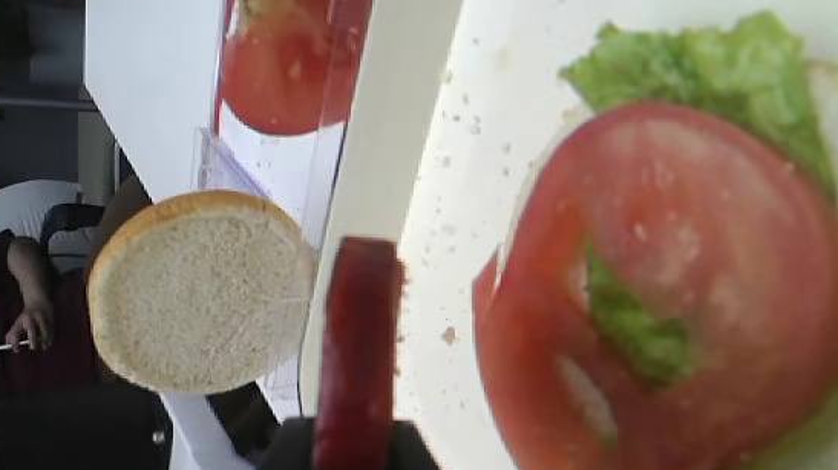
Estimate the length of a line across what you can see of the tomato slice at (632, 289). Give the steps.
Actual size ≈ 6.4 cm
Opposite edges: (540, 180), (764, 445)
Size in the image = √((764 − 540)² + (445 − 180)²) = 347 px
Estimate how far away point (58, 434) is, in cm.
41.2
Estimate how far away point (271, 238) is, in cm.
27.6
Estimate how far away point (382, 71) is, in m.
0.218
